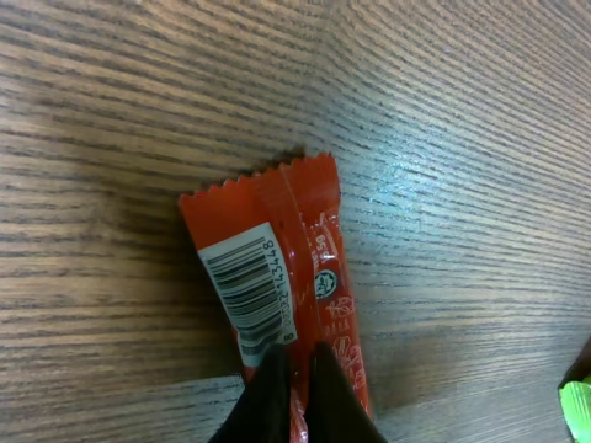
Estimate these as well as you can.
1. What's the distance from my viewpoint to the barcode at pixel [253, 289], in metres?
0.087 m
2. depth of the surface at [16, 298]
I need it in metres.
0.070 m
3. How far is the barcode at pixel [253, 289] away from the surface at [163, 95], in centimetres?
4.3 cm
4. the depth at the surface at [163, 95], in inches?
2.8 in
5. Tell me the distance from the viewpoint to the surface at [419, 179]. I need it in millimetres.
111 mm
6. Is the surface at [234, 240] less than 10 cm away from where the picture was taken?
yes
